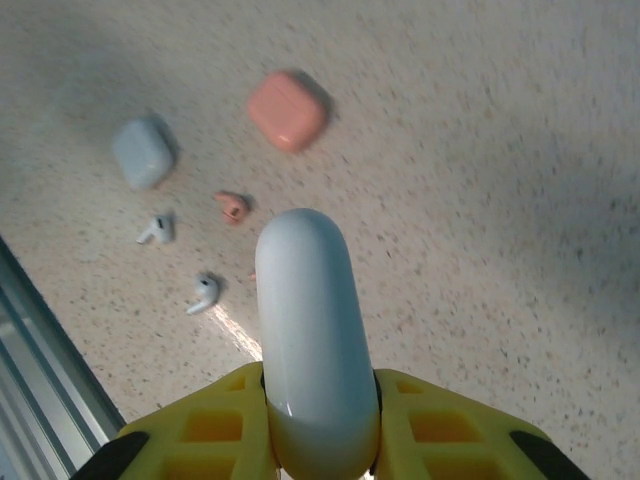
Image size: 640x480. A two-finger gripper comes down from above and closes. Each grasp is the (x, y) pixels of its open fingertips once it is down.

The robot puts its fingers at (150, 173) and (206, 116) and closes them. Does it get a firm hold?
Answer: No

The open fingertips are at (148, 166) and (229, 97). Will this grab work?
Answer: No

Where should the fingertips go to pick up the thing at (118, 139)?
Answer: [[123, 180], [176, 132]]

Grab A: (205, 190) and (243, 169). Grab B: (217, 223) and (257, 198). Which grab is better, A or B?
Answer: B

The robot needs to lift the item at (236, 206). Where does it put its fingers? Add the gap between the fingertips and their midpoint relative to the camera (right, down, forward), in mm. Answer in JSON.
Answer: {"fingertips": [[209, 217], [261, 203]], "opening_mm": 45, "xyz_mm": [-64, -25, 288]}

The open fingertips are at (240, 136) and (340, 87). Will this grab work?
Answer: Yes

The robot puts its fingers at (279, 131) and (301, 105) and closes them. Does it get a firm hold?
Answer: No

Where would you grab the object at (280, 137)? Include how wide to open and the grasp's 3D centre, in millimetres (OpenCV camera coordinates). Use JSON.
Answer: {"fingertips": [[258, 150], [320, 83]], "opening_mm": 66, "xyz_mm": [-23, -92, 284]}

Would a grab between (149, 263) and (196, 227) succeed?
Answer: No

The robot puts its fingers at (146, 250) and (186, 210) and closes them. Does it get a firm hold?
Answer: Yes

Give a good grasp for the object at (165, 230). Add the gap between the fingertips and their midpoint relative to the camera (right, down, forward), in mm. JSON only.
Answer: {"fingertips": [[141, 226], [188, 235]], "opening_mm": 49, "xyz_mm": [-124, -10, 308]}

